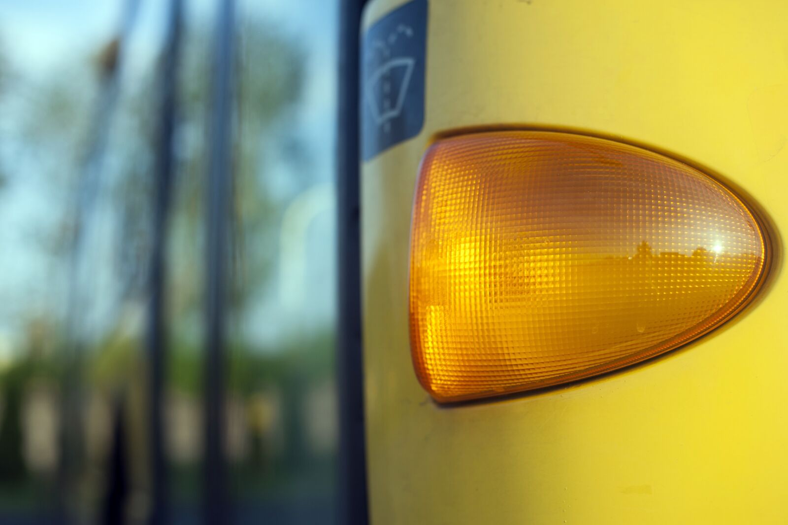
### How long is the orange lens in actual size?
13.0 cm.

